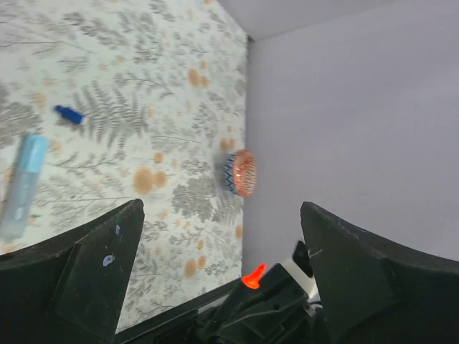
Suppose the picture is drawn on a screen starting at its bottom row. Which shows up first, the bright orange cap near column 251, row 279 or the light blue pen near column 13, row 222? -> the bright orange cap
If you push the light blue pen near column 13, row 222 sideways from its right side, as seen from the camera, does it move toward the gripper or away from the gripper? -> away from the gripper
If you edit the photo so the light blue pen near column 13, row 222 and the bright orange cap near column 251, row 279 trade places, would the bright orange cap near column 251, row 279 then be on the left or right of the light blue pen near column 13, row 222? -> left
